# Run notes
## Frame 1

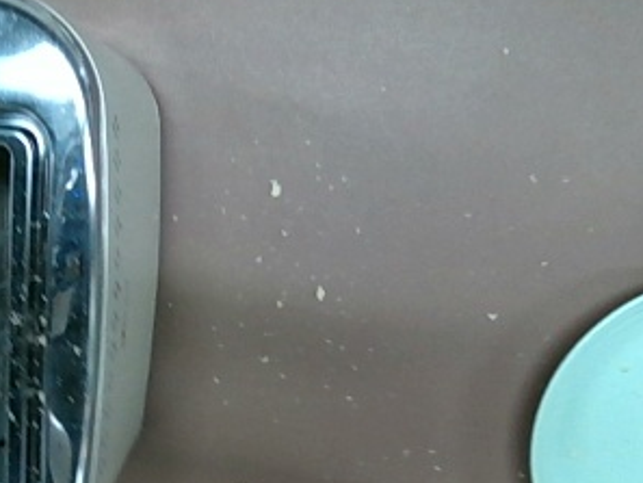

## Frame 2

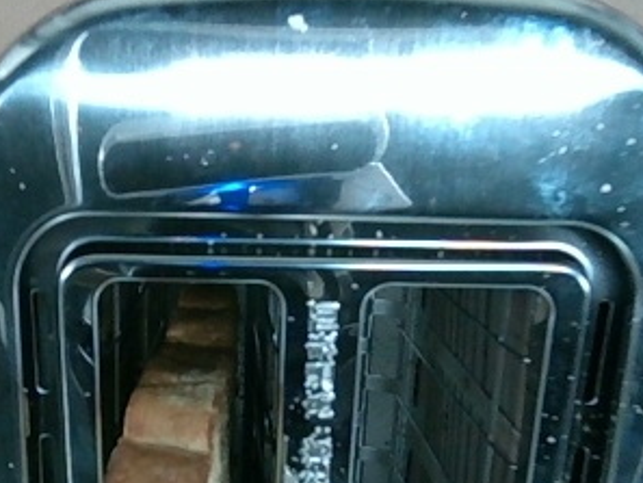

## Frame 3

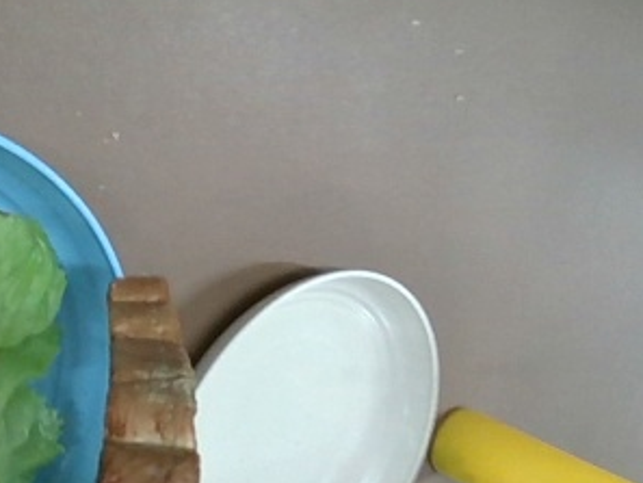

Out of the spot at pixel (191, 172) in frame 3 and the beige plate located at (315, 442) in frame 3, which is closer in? Looks like the spot at pixel (191, 172) in frame 3.
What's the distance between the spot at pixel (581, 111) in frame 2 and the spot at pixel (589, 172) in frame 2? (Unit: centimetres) About 1.1 cm.
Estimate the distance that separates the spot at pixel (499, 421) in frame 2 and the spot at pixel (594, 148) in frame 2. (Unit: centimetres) approx 6.4 cm
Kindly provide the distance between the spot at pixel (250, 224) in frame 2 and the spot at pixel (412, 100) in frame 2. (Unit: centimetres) Straight line: 3.6 cm.
